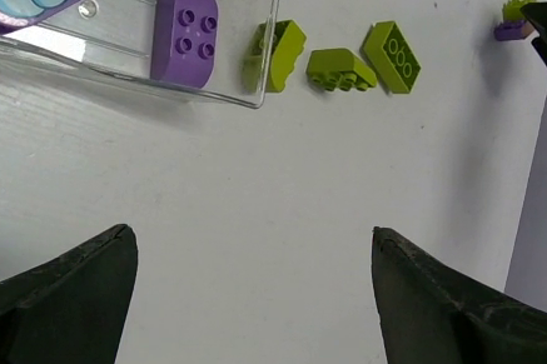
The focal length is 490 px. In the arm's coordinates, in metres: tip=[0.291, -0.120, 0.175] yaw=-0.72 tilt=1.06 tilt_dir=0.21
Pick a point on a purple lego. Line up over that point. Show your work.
Purple lego: at (186, 28)
Spot straight below the gripper: (40, 189)
Gap right in the picture: about 0.076 m
Gap up in the picture: about 0.091 m
Picture right, in the arm's axes = (cos(yaw), sin(yaw)) = (cos(-0.72), sin(-0.72)) = (0.752, -0.659)
Picture up, in the arm's axes = (-sin(yaw), cos(yaw)) = (0.659, 0.752)
Move = gap right * picture right + gap up * picture up = 0.076 * (0.752, -0.659) + 0.091 * (0.659, 0.752) = (0.117, 0.018) m
New position = tip + move = (0.291, -0.120) + (0.117, 0.018) = (0.408, -0.102) m
Distance to move = sqrt(0.117^2 + 0.018^2) = 0.118 m
Lined up to begin with (within 0.02 m)? 0.118 >= 0.02, so no
